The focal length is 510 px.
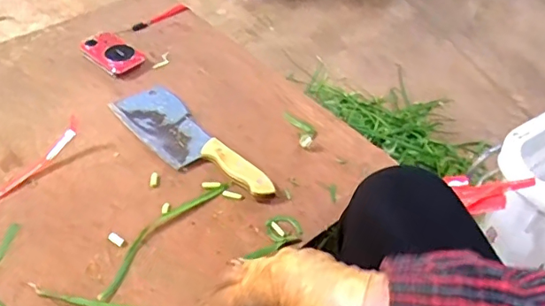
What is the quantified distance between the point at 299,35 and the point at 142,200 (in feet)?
3.13

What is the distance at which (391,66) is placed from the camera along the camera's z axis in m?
1.37

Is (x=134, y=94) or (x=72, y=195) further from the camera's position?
(x=134, y=94)

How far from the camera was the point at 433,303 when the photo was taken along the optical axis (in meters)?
0.32

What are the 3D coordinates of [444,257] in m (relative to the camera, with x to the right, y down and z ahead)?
(0.115, 0.070, 0.341)

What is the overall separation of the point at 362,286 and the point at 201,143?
0.39 meters

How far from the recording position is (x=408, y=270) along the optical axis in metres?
0.34

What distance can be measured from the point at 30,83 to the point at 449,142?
34.68 inches

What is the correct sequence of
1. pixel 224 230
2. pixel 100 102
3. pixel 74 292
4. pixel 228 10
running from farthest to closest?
pixel 228 10
pixel 100 102
pixel 224 230
pixel 74 292

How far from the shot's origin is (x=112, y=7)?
0.93 metres

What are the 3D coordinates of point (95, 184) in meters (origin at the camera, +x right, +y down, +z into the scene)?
(-0.223, 0.040, 0.647)

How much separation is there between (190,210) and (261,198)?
87mm

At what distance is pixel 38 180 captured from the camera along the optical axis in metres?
0.64

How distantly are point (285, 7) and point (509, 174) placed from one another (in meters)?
1.05

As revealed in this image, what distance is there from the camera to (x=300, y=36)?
57.89 inches

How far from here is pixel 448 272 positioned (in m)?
0.33

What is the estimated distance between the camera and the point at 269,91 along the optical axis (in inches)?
30.34

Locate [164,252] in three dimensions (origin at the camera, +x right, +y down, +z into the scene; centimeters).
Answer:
(-12.3, 11.3, 58.0)

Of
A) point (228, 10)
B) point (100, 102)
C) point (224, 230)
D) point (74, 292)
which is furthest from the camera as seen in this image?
point (228, 10)

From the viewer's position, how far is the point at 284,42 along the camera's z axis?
1447 mm

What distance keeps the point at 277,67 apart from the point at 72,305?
0.98 meters

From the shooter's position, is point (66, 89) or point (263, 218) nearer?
point (263, 218)

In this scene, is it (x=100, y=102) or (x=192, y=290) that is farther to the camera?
(x=100, y=102)
